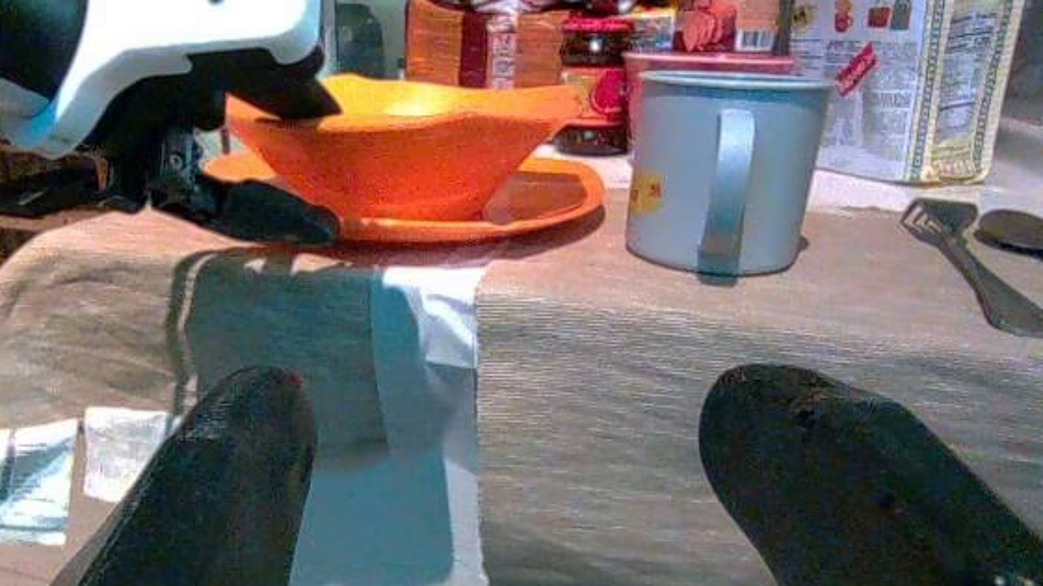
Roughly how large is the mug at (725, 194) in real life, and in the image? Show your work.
Physical span ~ 7.8 cm
Opposite edges: (718, 274), (737, 74)
Span in the image = sqrt((737 - 718)**2 + (274 - 74)**2) = 201 px
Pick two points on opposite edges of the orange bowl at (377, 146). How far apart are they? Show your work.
Physical span ~ 12.1 cm
Opposite edges: (245, 142), (531, 152)
Span in the image = sqrt((531 - 245)**2 + (152 - 142)**2) = 286 px
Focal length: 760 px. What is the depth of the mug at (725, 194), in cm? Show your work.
Distance from the camera = focal length * physical span / span in the image = 760 * 7.8 / 201 = 29.5 cm
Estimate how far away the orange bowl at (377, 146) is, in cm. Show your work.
Distance from the camera = focal length * physical span / span in the image = 760 * 12.1 / 286 = 32.2 cm
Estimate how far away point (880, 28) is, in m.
0.51
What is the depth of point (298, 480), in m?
0.10
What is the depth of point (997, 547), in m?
0.06
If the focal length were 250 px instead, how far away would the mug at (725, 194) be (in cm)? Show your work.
Distance from the camera = focal length * physical span / span in the image = 250 * 7.8 / 201 = 9.7 cm
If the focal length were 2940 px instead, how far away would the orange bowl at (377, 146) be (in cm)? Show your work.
Distance from the camera = focal length * physical span / span in the image = 2940 * 12.1 / 286 = 124.4 cm
